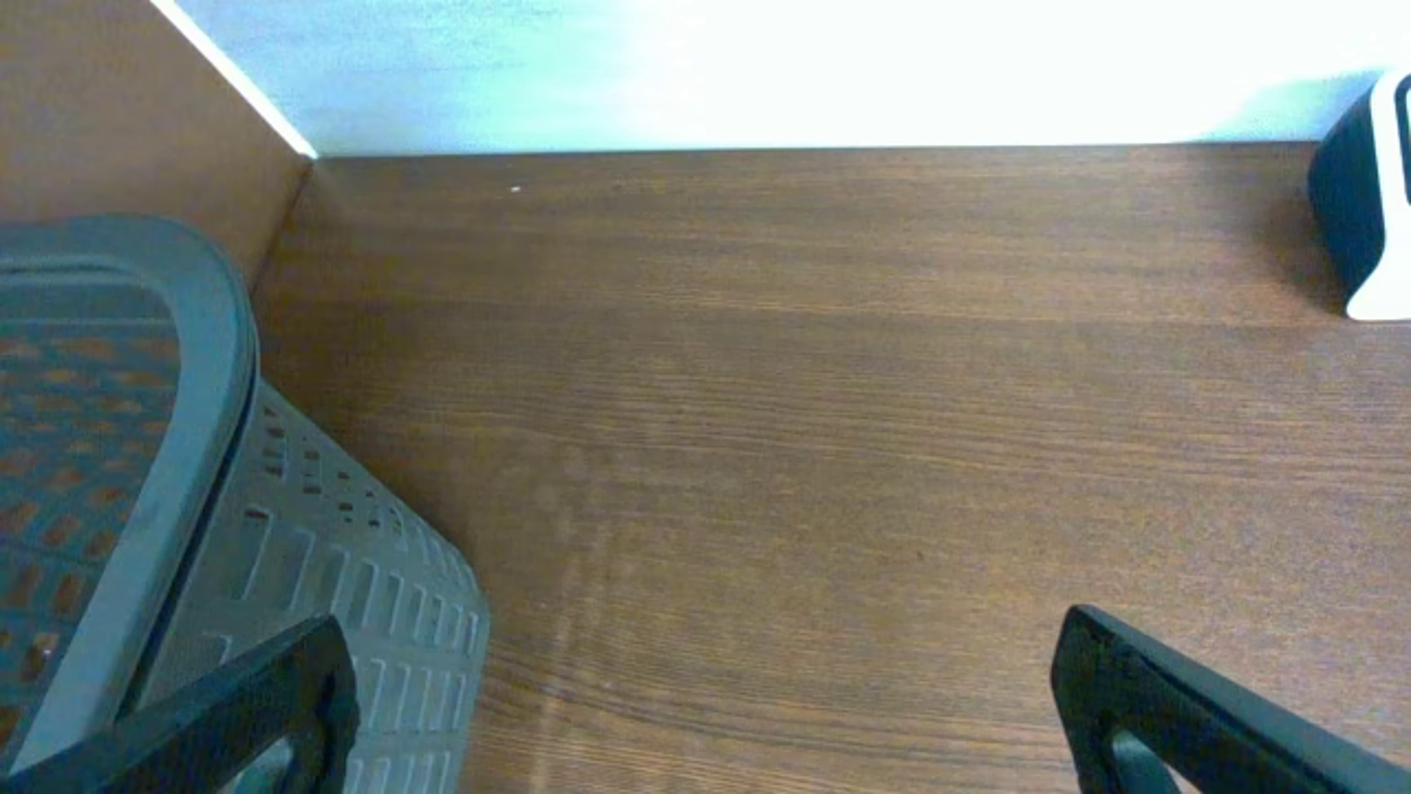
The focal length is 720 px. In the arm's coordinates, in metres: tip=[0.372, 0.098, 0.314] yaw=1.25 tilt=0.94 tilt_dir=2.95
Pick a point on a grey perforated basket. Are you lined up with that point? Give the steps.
Grey perforated basket: pixel (139, 428)
Spot straight below the gripper: (808, 736)
Offset right in the picture: about -0.304 m
Offset up in the picture: about 0.126 m
Picture right, in the arm's axes = (cos(yaw), sin(yaw)) = (cos(1.25), sin(1.25)) = (0.315, 0.949)
Picture up, in the arm's axes = (-sin(yaw), cos(yaw)) = (-0.949, 0.315)
Move = offset right * picture right + offset up * picture up = -0.304 * (0.315, 0.949) + 0.126 * (-0.949, 0.315) = (-0.215, -0.249) m
New position = tip + move = (0.372, 0.098) + (-0.215, -0.249) = (0.157, -0.151) m
Distance to move = sqrt((-0.215)^2 + (-0.249)^2) = 0.329 m
Lined up (within 0.02 m)? 0.329 >= 0.02, so no
